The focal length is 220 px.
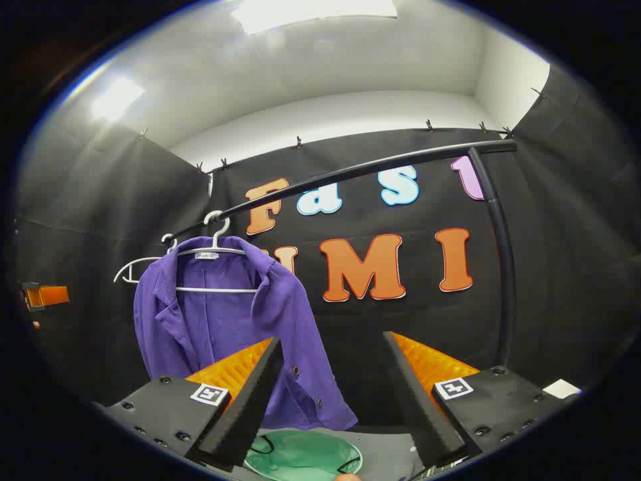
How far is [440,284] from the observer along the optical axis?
77.9 centimetres

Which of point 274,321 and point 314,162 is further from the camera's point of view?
point 314,162

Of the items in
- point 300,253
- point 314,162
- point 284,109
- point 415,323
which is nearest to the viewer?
point 415,323

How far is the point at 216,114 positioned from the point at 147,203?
2.11 meters

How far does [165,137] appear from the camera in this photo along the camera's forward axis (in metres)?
2.32

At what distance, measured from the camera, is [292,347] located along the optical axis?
0.41 metres

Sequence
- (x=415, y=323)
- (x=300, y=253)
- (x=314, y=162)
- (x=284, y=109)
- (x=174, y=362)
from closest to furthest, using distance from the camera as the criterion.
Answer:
(x=174, y=362)
(x=415, y=323)
(x=300, y=253)
(x=314, y=162)
(x=284, y=109)

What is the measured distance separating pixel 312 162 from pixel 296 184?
0.98 metres

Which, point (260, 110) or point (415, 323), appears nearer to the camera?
point (415, 323)

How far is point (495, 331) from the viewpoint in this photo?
2.083 ft

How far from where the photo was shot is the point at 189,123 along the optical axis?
7.222 feet

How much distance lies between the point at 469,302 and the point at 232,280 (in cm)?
90.2

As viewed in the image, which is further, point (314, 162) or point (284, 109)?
point (284, 109)

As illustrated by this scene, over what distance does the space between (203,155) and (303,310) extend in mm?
2904

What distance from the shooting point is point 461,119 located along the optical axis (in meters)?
1.51

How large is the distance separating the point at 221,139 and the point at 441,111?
273.8 centimetres

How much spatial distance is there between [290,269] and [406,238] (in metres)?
0.56

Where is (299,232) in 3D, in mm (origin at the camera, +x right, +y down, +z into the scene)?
(-105, -48, 1063)

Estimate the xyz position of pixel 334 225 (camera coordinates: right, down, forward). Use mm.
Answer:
(68, -81, 1013)

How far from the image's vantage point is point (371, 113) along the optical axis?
1826 millimetres

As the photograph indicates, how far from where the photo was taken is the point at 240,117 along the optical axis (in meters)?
2.42

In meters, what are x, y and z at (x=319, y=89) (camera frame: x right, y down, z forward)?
(-0.030, -2.193, 2.076)

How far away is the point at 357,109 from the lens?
189.9 centimetres
